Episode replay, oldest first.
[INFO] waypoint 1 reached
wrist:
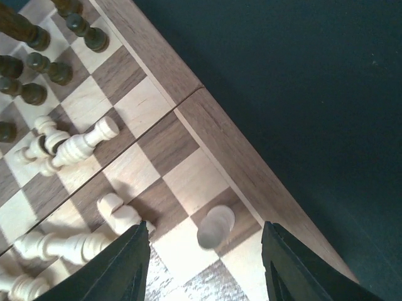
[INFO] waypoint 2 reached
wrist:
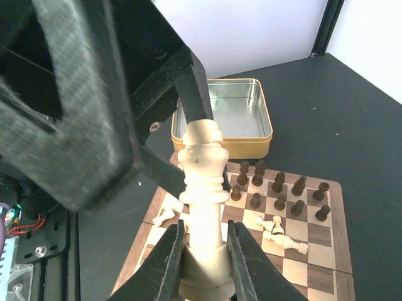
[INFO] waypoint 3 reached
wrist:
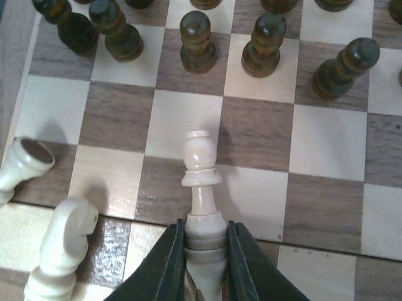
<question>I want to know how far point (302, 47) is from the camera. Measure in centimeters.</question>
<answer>10.8cm</answer>
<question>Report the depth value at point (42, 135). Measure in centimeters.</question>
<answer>11.0cm</answer>
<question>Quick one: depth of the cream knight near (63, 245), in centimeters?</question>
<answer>8.8cm</answer>
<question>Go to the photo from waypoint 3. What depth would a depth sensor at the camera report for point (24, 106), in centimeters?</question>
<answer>11.2cm</answer>
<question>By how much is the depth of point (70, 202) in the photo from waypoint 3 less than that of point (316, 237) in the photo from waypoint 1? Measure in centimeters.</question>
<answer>4.0cm</answer>
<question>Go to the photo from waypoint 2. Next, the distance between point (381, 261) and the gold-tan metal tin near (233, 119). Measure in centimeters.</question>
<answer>35.1cm</answer>
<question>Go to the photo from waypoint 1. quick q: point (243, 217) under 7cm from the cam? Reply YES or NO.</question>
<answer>NO</answer>
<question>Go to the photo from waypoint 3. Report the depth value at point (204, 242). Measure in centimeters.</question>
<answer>8.3cm</answer>
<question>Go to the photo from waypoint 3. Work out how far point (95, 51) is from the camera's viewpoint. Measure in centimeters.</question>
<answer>11.4cm</answer>
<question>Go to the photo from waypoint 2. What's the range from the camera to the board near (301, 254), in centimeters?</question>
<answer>32.6cm</answer>
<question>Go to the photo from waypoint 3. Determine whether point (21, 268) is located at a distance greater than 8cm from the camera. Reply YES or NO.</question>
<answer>YES</answer>
